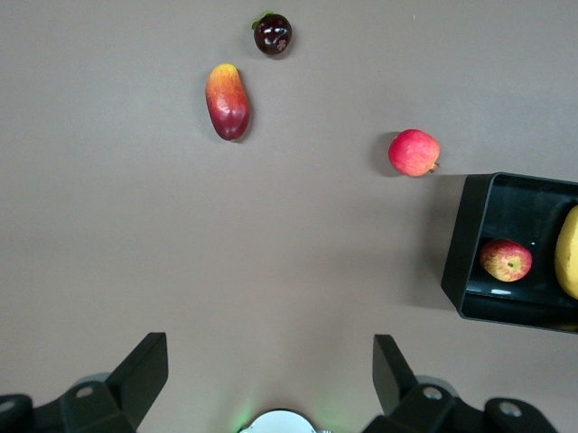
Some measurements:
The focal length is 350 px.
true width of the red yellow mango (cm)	7
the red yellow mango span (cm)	11
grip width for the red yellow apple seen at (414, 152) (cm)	8
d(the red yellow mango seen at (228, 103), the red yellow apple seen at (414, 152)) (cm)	31
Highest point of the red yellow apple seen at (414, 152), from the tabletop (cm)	7
